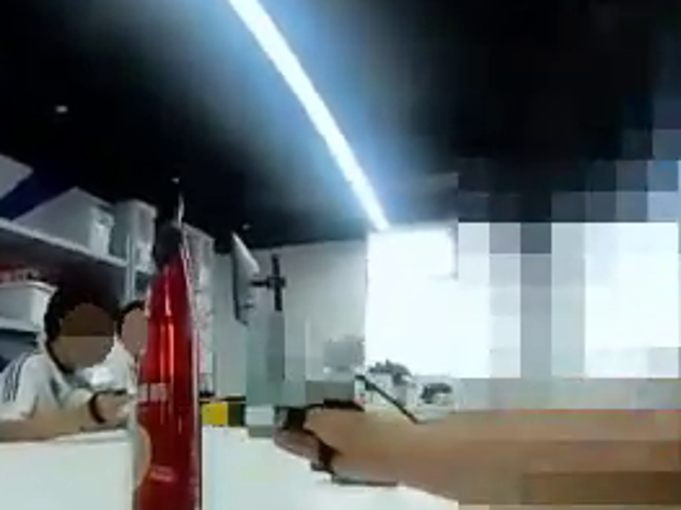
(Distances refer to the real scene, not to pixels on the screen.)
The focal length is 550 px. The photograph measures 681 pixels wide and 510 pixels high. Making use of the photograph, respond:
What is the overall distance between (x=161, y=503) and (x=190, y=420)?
17mm

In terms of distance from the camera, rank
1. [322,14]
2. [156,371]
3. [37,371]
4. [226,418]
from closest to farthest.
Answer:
[156,371] → [226,418] → [37,371] → [322,14]

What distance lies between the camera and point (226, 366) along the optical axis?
15.838 feet

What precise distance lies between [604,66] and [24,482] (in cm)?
371.6

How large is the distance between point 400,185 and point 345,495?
14.595 ft

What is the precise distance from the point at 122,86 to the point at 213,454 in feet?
8.694

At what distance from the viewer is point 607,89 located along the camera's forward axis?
3.401 m

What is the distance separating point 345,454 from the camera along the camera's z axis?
0.558 metres

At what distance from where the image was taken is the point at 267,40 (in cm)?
261.4

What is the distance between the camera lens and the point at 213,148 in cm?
409.8

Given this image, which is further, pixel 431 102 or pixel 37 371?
pixel 431 102

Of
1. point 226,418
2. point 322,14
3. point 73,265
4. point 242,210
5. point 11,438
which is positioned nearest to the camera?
point 226,418

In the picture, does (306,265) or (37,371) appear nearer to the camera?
(37,371)

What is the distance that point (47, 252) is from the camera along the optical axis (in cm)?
315.0

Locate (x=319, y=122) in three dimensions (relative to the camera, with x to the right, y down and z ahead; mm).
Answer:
(-104, -861, 3533)

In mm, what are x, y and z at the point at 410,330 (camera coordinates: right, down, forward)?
(656, 664, 5014)

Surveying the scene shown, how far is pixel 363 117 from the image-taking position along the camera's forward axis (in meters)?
3.890

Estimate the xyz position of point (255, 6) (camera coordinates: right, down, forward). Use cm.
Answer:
(-31.9, -115.6, 234.0)

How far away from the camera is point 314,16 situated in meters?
2.816

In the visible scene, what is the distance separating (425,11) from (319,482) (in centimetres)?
266.6

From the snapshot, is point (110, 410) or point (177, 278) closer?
point (177, 278)

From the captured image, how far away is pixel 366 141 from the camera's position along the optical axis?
4.206m

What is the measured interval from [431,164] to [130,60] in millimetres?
2685
